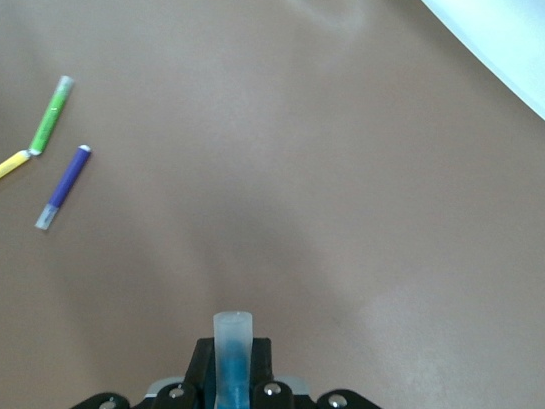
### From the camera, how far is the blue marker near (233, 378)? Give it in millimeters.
About 141 mm

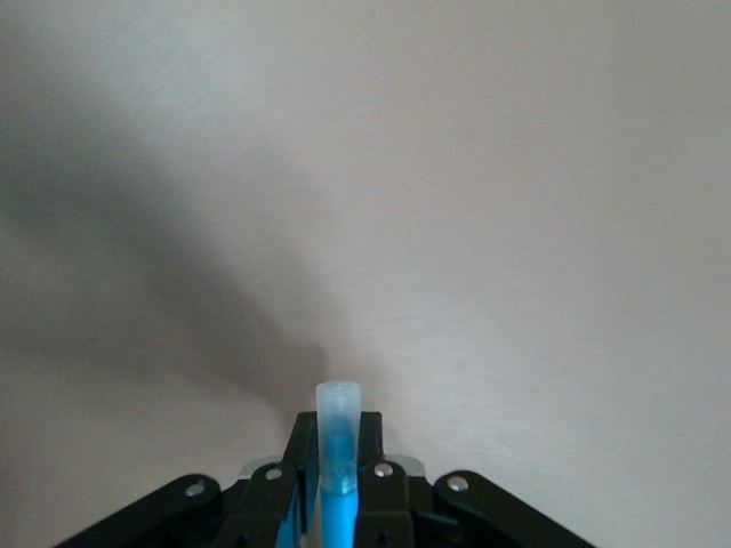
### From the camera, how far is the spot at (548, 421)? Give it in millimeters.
About 204 mm

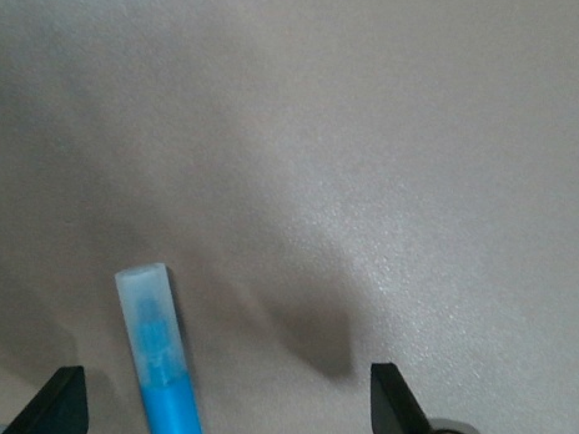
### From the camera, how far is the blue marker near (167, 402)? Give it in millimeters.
About 145 mm

